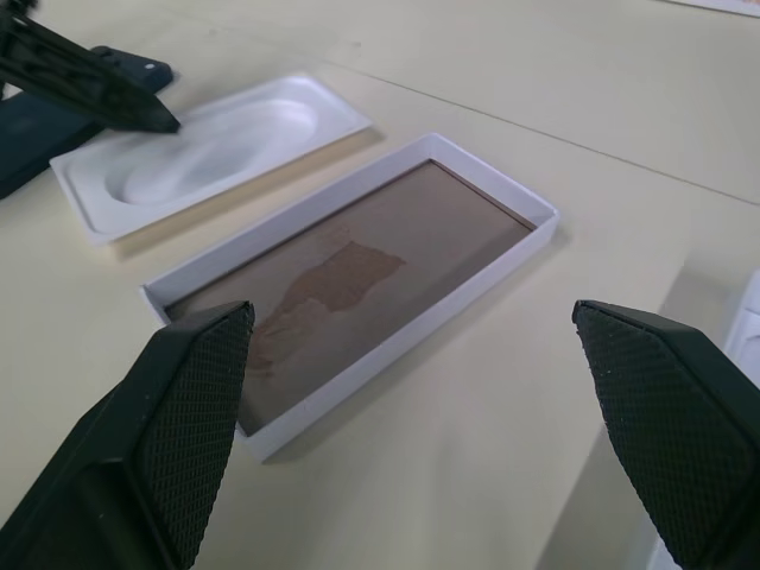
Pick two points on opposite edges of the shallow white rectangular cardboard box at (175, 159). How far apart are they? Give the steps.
Actual size ~ 17.3 cm
Edges: (71, 204), (333, 93)
Apparent size = sqrt((333 - 71)**2 + (204 - 93)**2) = 285 px
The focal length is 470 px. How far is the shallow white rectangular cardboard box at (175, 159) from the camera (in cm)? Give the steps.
Depth = focal length * actual size / apparent size = 470 * 17.3 / 285 = 28.5 cm
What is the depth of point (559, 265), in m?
0.222
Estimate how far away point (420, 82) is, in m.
0.329
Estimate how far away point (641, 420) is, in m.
0.077
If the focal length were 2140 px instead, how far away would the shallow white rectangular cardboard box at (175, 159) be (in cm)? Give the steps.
Depth = focal length * actual size / apparent size = 2140 * 17.3 / 285 = 129.9 cm
